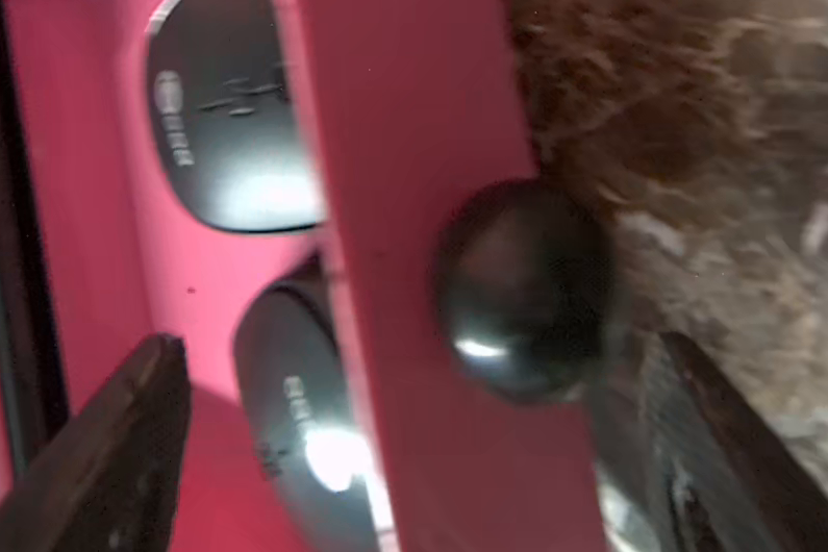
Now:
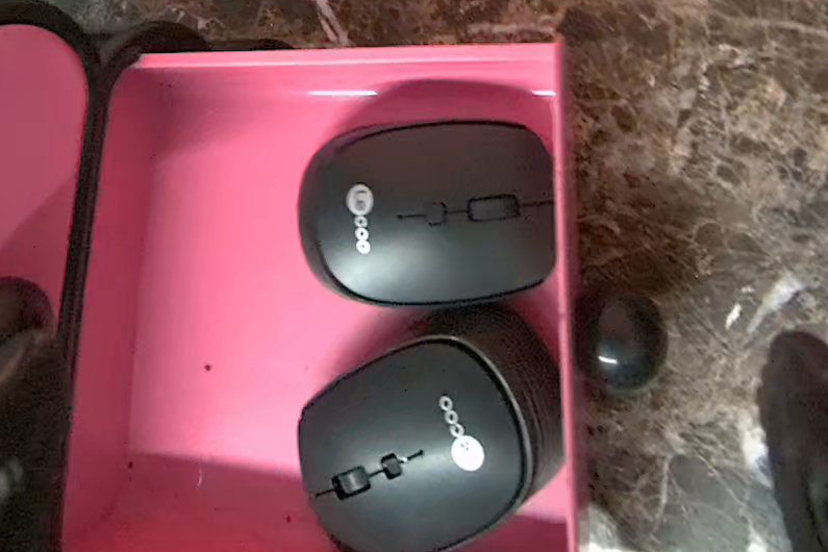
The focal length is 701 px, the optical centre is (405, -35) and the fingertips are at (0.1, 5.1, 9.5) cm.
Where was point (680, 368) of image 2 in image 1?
[733, 316]
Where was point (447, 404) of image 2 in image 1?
[297, 388]
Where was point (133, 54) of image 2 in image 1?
out of view
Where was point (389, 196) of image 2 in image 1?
[197, 82]
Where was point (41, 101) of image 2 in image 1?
out of view
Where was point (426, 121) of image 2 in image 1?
out of view
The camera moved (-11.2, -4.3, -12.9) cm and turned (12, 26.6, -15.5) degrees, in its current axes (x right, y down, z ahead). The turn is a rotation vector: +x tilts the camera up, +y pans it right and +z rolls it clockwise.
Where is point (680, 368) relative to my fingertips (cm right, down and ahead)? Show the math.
Match in image 1: (733, 316)
Lens distortion: small
Without the rotation = (733, 316) rotated by (-12, -26.6, 15.5) degrees = (279, 527)
Parallax in x = 279 - 680 = -401 px
Pixels from centre = 279 - 405 = -126 px
Depth = (focal length · move right - pixels from centre · move ahead) / parallax = (701 · (-11.2) - (-126) · (-12.9)) / (-401) = (-7851.2 - 1625.4) / (-401) = -9476.6 / (-401) = 23.6 cm
Right of the camera ≈ 9.3 cm
Down from the camera ≈ 12.6 cm
Offset = (right, down, depth) - fingertips = (9.3, 12.6, 23.6) - (0.1, 5.1, 9.5) = (9.2, 7.5, 14.1) cm
Between the fingers? no
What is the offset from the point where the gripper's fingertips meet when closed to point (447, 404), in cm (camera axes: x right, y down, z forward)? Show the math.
Match in image 1: (297, 388)
Lens distortion: small
Without the rotation = (297, 388) rotated by (-12, -26.6, 15.5) degrees = (-372, 672)
Parallax in x = -372 - 447 = -819 px
Pixels from centre = -372 - 405 = -777 px
Depth = (focal length · move right - pixels from centre · move ahead) / parallax = (701 · (-11.2) - (-777) · (-12.9)) / (-819) = (-7851.2 - 10023.3) / (-819) = -17874.5 / (-819) = 21.8 cm
Right of the camera ≈ 1.3 cm
Down from the camera ≈ 12.8 cm
Offset = (right, down, depth) - fingertips = (1.3, 12.8, 21.8) - (0.1, 5.1, 9.5) = (1.2, 7.7, 12.3) cm
Between the fingers? no
